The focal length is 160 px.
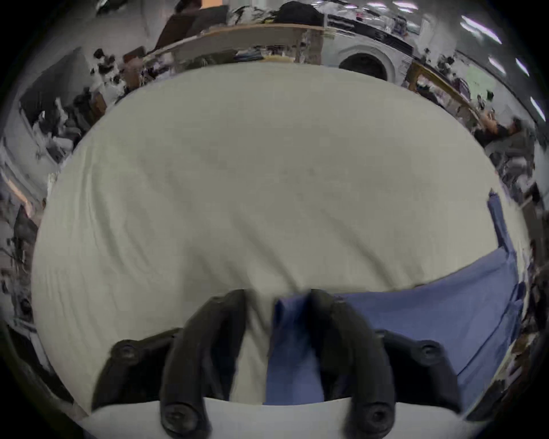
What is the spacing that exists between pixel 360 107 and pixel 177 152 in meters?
0.329

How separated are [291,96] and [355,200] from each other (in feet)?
0.776

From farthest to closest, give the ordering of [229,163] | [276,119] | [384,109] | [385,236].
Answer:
[384,109]
[276,119]
[229,163]
[385,236]

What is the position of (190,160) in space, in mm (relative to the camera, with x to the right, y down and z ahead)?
(-98, -69, 166)

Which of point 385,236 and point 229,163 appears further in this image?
point 229,163

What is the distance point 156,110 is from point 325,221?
0.420 meters

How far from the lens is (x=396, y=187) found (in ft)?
0.493

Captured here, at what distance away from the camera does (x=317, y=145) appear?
0.175 meters

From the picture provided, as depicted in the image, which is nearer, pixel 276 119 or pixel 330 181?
pixel 330 181

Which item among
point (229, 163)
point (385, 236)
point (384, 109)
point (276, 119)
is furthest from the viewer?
point (384, 109)

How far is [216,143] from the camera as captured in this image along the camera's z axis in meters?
0.177

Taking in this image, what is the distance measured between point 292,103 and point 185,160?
0.194 m

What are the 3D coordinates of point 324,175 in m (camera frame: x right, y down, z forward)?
(0.050, -0.045, 0.154)

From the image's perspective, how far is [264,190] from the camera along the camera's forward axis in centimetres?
14.6

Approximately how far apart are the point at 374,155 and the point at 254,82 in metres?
0.313

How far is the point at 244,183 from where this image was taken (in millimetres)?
152

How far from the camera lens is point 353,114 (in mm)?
222

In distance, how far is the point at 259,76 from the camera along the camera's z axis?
1.032ft

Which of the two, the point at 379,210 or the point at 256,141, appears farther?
the point at 256,141

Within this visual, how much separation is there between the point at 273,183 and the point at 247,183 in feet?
0.081

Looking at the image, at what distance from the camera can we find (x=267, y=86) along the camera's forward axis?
27.0 centimetres

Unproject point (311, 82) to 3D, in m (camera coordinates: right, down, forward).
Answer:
(0.086, -0.327, 0.291)

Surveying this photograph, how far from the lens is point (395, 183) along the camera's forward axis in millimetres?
153
